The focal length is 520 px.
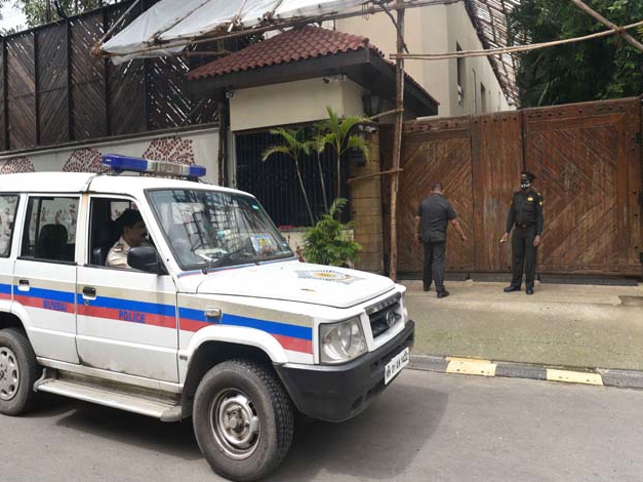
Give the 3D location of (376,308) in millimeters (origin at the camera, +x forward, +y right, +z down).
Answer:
(3512, 377, 455)

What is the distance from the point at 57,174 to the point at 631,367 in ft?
18.6

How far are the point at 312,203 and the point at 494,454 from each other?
22.1 feet

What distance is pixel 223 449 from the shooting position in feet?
10.9

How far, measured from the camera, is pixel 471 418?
4193 millimetres

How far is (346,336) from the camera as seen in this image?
10.5 feet

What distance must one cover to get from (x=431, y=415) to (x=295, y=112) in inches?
263

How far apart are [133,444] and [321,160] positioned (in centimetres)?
663

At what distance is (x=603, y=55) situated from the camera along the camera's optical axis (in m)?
11.9

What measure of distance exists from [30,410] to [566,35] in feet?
39.4

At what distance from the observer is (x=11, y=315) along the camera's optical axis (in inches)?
177

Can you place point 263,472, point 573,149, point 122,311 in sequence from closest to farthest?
point 263,472 < point 122,311 < point 573,149

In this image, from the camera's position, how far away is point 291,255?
15.0 feet

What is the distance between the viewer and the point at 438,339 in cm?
624

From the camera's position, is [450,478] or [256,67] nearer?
[450,478]

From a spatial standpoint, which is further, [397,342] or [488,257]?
[488,257]

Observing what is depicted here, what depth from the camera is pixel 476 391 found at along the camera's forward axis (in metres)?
4.84

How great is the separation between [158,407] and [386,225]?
7.02m

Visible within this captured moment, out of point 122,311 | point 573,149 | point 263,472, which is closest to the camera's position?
point 263,472

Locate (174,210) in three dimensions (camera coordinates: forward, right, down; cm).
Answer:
(396, -111, -23)

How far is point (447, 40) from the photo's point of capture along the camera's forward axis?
47.8 feet

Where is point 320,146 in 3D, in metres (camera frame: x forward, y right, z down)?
(8.68, -0.01, -1.59)

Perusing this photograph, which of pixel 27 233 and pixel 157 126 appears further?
pixel 157 126
